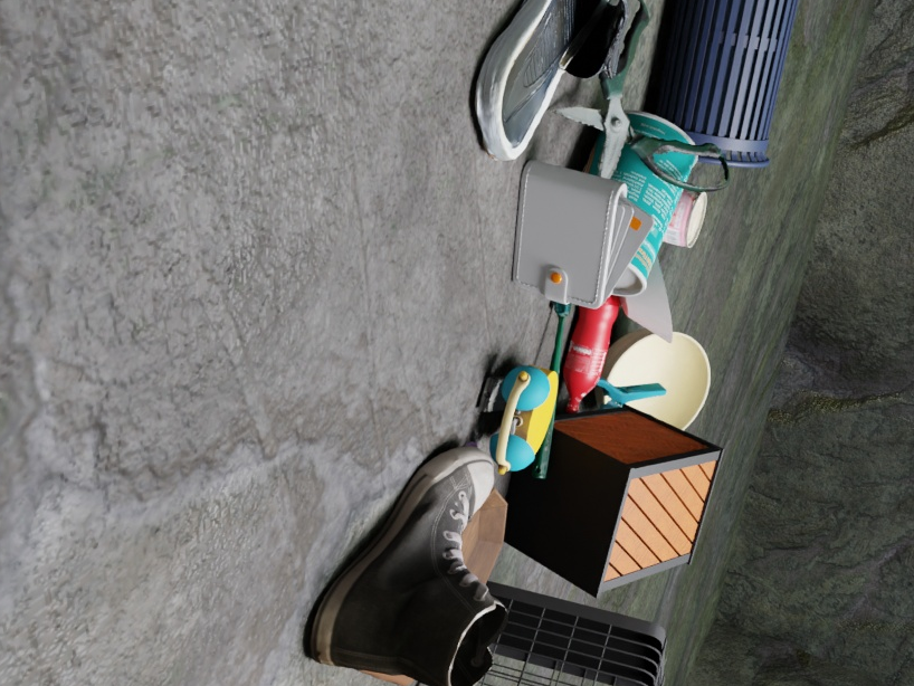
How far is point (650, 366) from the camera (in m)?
1.225
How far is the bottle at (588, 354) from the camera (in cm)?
111.6
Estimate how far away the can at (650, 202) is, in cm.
97.4
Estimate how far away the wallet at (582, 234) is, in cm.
87.6
